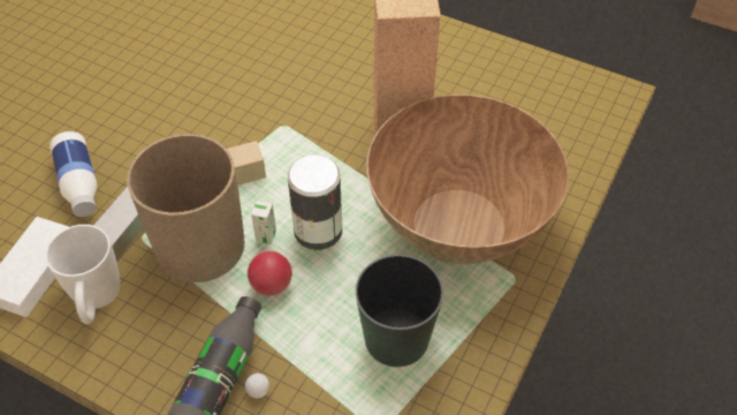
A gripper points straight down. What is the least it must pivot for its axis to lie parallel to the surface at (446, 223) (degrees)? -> 90 deg.
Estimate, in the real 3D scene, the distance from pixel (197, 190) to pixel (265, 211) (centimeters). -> 10.8cm.
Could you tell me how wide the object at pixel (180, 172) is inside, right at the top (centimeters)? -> 12.0cm.
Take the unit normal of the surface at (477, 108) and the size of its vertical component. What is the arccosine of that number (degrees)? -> 76 deg.
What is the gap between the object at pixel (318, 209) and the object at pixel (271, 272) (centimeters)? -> 4.1cm.
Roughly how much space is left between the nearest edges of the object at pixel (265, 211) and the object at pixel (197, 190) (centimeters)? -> 1.1cm.
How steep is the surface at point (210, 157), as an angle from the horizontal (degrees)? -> 89 deg.
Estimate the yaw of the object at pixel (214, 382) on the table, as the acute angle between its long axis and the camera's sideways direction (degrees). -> 71 deg.
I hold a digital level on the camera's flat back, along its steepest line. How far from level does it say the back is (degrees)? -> 38 deg.
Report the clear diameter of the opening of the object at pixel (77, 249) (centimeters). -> 7.2cm.
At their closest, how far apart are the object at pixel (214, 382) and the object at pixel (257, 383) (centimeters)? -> 1.0cm.
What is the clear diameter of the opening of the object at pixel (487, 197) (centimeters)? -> 24.4cm.
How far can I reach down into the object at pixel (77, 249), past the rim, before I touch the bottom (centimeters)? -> 8.0cm.
